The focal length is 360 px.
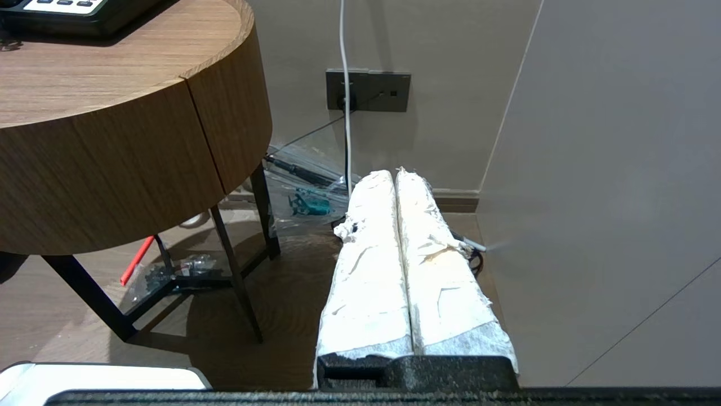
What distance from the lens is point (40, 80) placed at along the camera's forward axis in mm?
321

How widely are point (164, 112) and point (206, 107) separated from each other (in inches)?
1.68

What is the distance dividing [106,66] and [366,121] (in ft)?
1.78

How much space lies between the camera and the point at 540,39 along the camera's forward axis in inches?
25.56

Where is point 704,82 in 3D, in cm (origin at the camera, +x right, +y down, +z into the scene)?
(32.1, -11.4, 33.2)

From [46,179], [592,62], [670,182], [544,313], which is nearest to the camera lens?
[46,179]

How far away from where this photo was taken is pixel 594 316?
490mm

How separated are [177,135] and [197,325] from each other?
561 mm

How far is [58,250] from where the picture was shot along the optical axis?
0.36m

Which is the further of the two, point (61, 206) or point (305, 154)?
point (305, 154)

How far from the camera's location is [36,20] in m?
0.37

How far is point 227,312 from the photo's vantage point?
2.607ft

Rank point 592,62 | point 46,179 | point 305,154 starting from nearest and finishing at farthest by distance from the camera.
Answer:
point 46,179 < point 592,62 < point 305,154

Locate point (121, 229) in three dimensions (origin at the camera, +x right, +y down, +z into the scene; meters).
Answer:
(-0.244, 0.024, 0.369)

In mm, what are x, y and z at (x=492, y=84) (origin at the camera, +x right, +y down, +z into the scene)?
(276, -254, 756)

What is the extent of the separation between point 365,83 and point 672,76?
1.661 ft

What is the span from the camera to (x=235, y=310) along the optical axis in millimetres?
798

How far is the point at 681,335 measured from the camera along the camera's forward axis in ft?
1.17

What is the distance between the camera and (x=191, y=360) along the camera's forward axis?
28.51 inches

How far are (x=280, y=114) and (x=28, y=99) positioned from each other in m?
0.53

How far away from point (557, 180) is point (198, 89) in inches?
21.19

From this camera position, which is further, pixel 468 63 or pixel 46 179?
pixel 468 63

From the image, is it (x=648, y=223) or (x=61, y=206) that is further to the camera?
(x=648, y=223)
